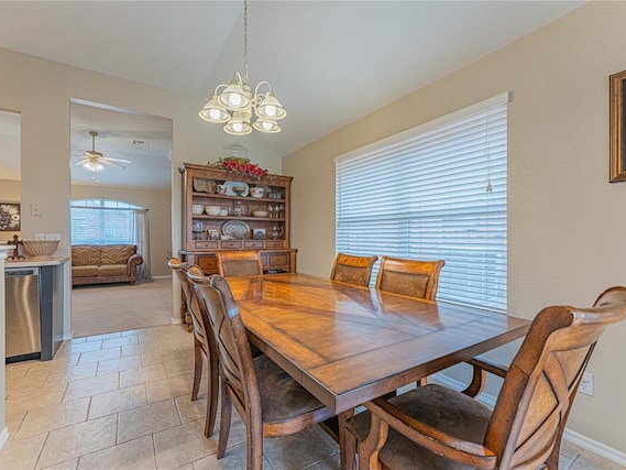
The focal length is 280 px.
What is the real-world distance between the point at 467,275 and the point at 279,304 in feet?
4.95

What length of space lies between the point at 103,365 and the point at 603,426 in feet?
11.6

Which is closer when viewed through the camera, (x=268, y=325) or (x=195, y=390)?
(x=268, y=325)

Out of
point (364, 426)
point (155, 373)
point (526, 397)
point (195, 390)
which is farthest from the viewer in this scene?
point (155, 373)

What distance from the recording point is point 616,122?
1.52 metres

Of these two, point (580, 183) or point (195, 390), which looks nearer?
point (580, 183)

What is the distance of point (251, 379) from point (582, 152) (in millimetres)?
2093

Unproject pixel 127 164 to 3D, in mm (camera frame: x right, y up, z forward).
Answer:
(-4046, 1531, 5985)

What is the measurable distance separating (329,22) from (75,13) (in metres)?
2.26

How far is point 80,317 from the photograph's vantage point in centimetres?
390

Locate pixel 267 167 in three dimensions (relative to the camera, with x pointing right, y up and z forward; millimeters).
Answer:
(-735, 1077, 4499)

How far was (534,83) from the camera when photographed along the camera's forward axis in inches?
72.0

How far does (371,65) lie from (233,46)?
4.77 ft

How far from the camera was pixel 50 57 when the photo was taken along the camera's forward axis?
2894 millimetres

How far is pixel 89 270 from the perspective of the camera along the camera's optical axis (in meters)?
6.12

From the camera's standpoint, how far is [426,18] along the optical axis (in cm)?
197

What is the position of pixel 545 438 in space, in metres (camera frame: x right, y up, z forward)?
(0.70, -0.61, 0.88)

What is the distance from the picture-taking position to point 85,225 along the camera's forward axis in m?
6.97

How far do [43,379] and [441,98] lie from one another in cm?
396

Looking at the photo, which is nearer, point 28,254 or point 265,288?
point 265,288

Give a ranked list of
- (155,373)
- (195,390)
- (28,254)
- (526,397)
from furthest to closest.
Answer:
(28,254) → (155,373) → (195,390) → (526,397)

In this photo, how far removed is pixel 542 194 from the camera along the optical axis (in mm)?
1802

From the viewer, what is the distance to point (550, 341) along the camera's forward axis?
0.65 m
